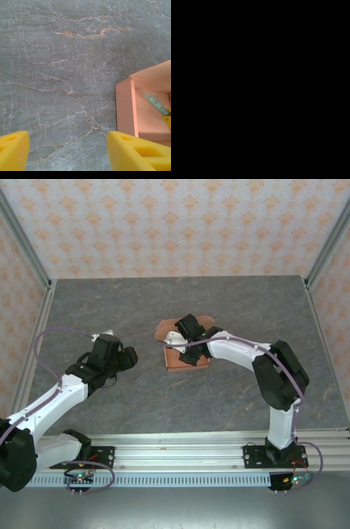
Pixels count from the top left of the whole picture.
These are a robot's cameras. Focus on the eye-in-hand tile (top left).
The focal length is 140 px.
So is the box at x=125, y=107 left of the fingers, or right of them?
Right, that's it.
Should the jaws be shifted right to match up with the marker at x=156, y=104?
yes
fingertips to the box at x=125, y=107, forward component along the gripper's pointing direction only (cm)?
About 11.9cm, forward only.
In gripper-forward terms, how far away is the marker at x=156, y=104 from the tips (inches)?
Approx. 4.7in.
